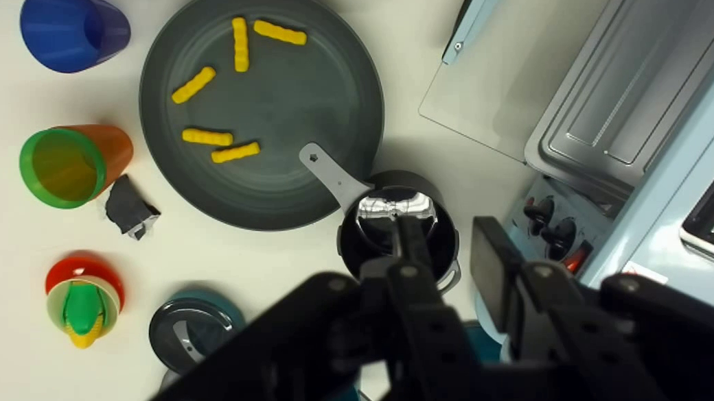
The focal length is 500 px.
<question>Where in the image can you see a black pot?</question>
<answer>column 409, row 179</answer>
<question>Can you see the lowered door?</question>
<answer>yes</answer>
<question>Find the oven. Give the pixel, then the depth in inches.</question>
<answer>column 654, row 225, 13.4 inches</answer>
